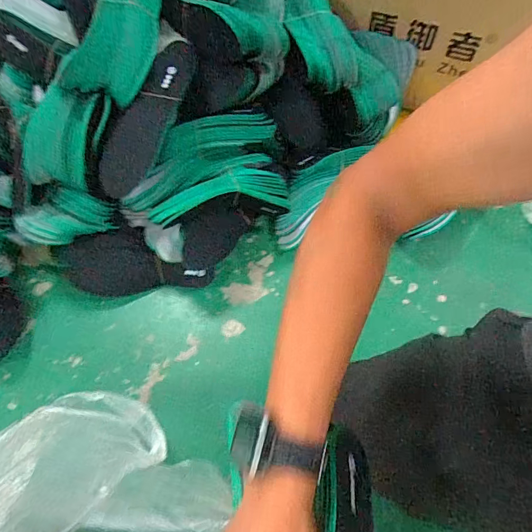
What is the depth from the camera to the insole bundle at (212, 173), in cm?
74.9
